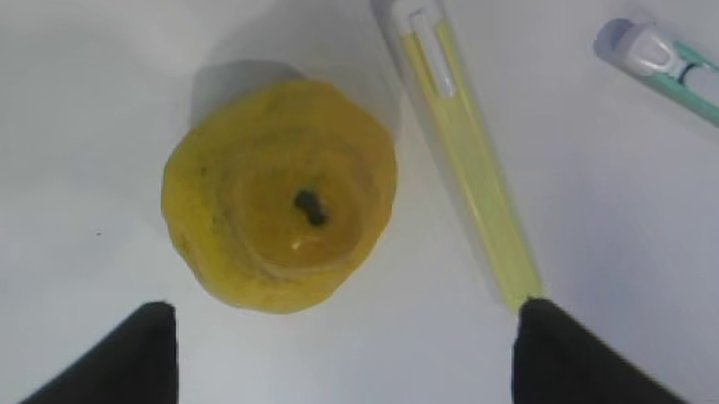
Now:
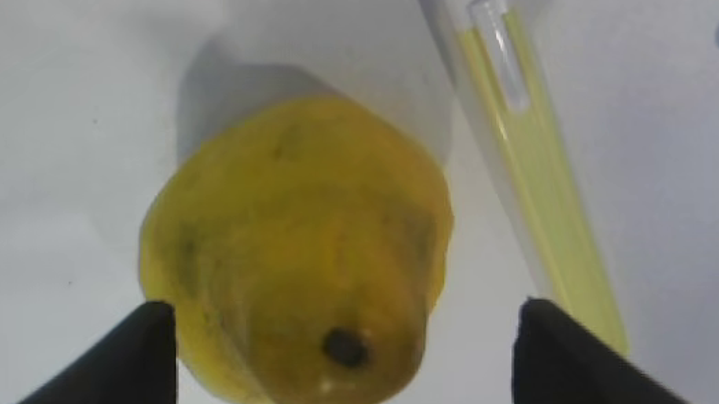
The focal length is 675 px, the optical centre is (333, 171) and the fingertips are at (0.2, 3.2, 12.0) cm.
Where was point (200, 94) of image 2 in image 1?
[209, 82]
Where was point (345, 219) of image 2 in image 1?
[316, 145]
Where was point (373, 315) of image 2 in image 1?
[329, 191]
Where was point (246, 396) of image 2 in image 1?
[241, 280]
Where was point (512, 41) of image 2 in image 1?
[440, 44]
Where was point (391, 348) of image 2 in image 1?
[342, 216]
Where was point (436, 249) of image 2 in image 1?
[381, 184]
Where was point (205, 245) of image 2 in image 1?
[215, 167]
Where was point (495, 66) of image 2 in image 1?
[429, 61]
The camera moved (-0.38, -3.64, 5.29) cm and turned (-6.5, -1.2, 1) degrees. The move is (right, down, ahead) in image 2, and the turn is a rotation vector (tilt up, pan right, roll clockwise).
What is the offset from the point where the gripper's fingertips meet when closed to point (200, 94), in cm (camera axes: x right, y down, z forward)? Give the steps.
Same point in image 1: (209, 82)
Lens distortion: small
Corrected for the turn = (209, 82) rotated by (6.5, 1.2, -1) degrees = (219, 5)
Parallax in y = 5 - 94 = -89 px
Pixels from centre = 5 - 171 = -166 px
Depth = (focal length · move down - pixels from centre · move ahead) / parallax = (675 · (-3.64) - (-166) · 5.29) / (-89) = (-2457 - (-878.14)) / (-89) = -1578.86 / (-89) = 17.7 cm
Right of the camera = (x - centre x) · depth / focal length = (200 - 333) · 17.7 / 675 = -3.5 cm
Down from the camera = (y - centre y) · depth / focal length = (94 - 171) · 17.7 / 675 = -2.0 cm
Offset = (right, down, depth) - fingertips = (-3.5, -2.0, 17.7) - (0.2, 3.2, 12.0) = (-3.7, -5.2, 5.7) cm
Would the fingertips close on that exact spot? no
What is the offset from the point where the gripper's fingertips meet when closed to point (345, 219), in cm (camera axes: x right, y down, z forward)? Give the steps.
Same point in image 1: (316, 145)
Lens distortion: small
Corrected for the turn = (316, 145) rotated by (6.5, 1.2, -1) degrees = (329, 68)
Parallax in y = 68 - 219 = -151 px
Pixels from centre = 68 - 171 = -103 px
Depth = (focal length · move down - pixels from centre · move ahead) / parallax = (675 · (-3.64) - (-103) · 5.29) / (-151) = (-2457 - (-544.87)) / (-151) = -1912.13 / (-151) = 12.7 cm
Right of the camera = (x - centre x) · depth / focal length = (345 - 333) · 12.7 / 675 = 0.2 cm
Down from the camera = (y - centre y) · depth / focal length = (219 - 171) · 12.7 / 675 = 0.9 cm
Offset = (right, down, depth) - fingertips = (0.2, 0.9, 12.7) - (0.2, 3.2, 12.0) = (0.0, -2.3, 0.7) cm
Would the fingertips close on that exact spot? no
